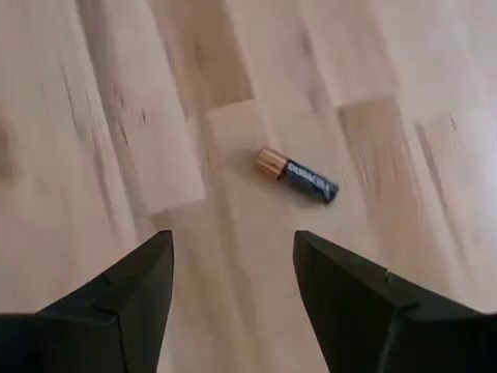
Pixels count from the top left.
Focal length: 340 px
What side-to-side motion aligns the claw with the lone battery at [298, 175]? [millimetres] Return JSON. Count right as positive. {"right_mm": 42}
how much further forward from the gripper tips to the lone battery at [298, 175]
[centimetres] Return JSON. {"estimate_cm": 9.0}
